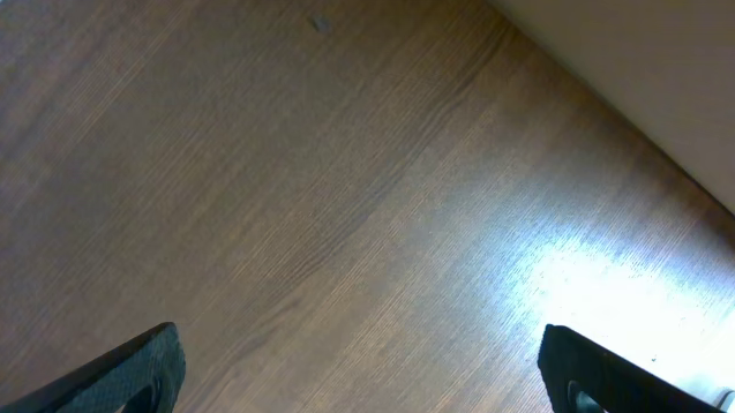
Prompt: Quick one: depth of the surface at (x=272, y=22)?
Response: About 15.2 inches

Prompt: Are the camera and the surface at (x=522, y=192) separated by more than 9 inches? Answer yes or no.
Response: Yes

Prompt: How far is the surface at (x=64, y=248) to the surface at (x=522, y=192)?
Response: About 18.8 inches

Prompt: If I'm looking through this camera, how far away is the surface at (x=669, y=366)?
Response: About 16.4 inches

Prompt: distance from camera to the surface at (x=694, y=212)?
Response: About 16.6 inches

Prompt: Next, the distance between the surface at (x=694, y=212) and the surface at (x=272, y=22).
Response: About 20.0 inches

Prompt: What's the range from the camera to the surface at (x=64, y=248)?
Response: About 14.6 inches

